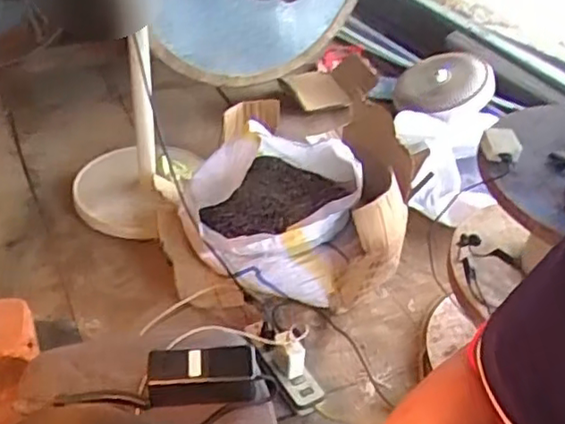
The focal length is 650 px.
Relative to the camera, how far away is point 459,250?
39.82 inches

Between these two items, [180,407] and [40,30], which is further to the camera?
[40,30]

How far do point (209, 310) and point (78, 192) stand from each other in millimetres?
407

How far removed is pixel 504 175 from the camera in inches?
34.47

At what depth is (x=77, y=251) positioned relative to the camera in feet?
4.35

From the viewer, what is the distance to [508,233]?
3.424 feet

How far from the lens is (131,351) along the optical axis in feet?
2.93

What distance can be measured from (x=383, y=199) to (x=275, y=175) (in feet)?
1.03

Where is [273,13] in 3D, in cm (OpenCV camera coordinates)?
(-2.2, -47.2, 154.8)

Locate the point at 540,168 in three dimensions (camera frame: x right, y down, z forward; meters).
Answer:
(0.350, -0.059, 0.885)

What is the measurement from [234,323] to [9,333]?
18.40 inches

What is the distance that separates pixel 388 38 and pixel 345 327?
1.14m

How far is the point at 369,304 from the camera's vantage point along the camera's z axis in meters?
1.24

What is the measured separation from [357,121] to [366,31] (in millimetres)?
488

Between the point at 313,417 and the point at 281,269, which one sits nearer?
the point at 313,417

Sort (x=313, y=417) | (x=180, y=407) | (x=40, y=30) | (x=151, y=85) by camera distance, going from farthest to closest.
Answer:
(x=40, y=30), (x=151, y=85), (x=313, y=417), (x=180, y=407)

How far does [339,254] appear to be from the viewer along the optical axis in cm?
123.3

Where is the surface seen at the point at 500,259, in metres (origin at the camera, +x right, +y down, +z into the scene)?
(0.333, 0.073, 0.998)

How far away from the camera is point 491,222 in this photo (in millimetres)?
1049

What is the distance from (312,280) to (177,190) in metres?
0.36

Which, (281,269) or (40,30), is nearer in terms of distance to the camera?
(281,269)

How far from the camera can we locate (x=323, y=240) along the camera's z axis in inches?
47.84

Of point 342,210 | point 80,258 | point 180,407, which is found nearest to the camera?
point 180,407
